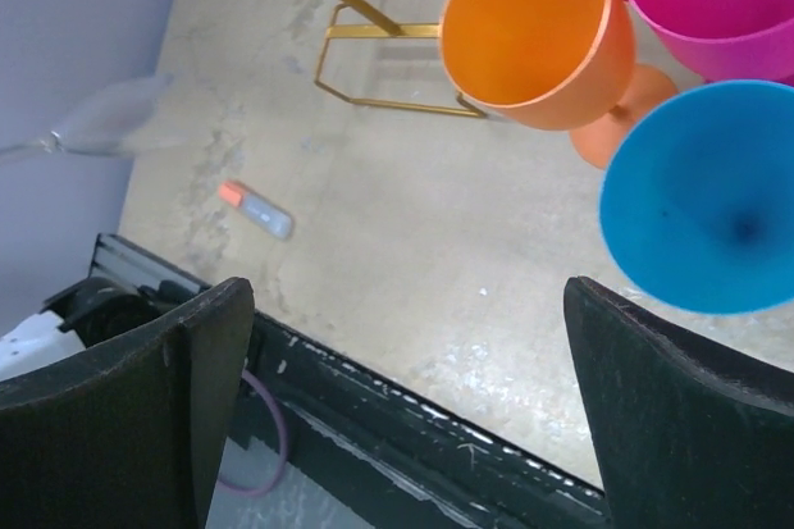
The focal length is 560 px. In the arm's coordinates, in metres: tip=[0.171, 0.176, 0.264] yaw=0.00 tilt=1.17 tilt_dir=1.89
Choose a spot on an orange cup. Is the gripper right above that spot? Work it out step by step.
Orange cup: pixel (537, 30)
Where the gripper would land: (654, 308)
Gap right in the picture ≈ -0.022 m
Gap up in the picture ≈ 0.147 m
Picture right, in the arm's axes = (cos(yaw), sin(yaw)) = (cos(0.00), sin(0.00)) = (1.000, 0.000)
Picture up, in the arm's axes = (-sin(yaw), cos(yaw)) = (0.000, 1.000)
Move = gap right × picture right + gap up × picture up = -0.022 × (1.000, 0.000) + 0.147 × (0.000, 1.000) = (-0.022, 0.147) m
Goal = tip + move = (0.171, 0.176) + (-0.022, 0.147) = (0.149, 0.323) m
Distance to move = √((-0.022)² + 0.147²) = 0.149 m
Lined up (within 0.02 m)? 0.149 ≥ 0.02, so no
